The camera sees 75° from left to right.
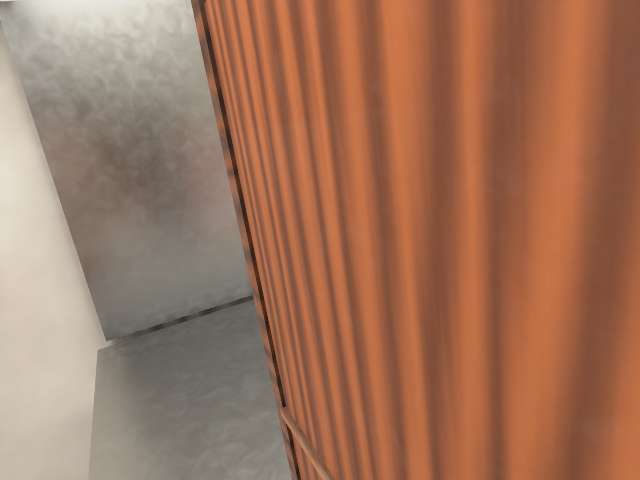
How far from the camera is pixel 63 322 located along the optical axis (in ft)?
5.85

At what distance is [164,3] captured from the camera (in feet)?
5.37

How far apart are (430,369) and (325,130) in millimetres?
163

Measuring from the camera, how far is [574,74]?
12.7 centimetres

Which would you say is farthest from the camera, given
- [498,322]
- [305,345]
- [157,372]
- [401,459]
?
[157,372]

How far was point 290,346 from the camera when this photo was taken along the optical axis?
0.50 metres

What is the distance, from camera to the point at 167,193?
69.78 inches

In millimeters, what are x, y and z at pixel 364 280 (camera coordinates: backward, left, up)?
(-284, -30, -27)

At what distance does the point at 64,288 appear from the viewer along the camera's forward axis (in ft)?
5.77

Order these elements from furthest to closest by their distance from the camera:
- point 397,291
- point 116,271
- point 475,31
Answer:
point 116,271
point 397,291
point 475,31

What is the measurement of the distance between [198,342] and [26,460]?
39.12 inches

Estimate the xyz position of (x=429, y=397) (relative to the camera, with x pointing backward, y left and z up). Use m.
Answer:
(-0.248, -0.065, -0.093)

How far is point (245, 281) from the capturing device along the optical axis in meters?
2.00

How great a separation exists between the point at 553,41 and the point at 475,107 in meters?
0.04

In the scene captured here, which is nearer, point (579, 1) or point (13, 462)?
point (579, 1)

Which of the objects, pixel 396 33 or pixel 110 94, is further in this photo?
pixel 110 94

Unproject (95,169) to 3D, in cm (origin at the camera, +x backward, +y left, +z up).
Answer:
(-164.0, 87.7, 27.5)

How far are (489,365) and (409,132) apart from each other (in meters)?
0.12

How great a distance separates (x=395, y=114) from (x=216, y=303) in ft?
6.10

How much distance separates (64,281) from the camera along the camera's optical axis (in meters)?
1.75

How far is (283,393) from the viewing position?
0.60 m

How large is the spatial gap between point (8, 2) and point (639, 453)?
1955mm

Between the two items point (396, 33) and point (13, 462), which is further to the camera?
point (13, 462)
